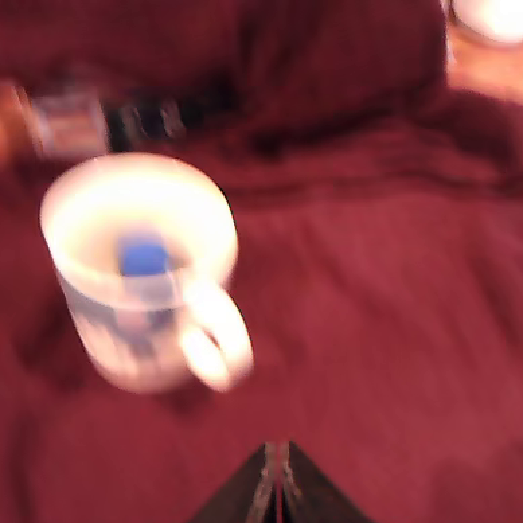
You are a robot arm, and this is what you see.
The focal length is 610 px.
Q1. If an object sitting exactly at the photo's centre swapped places with the red cloth at (455, 289), which way would that object move, right or left?
A1. right

Q2. Taking x to grow rightward, would the offset dx = x_centre - x_object for the red cloth at (455, 289) be positive or negative?
A2. negative

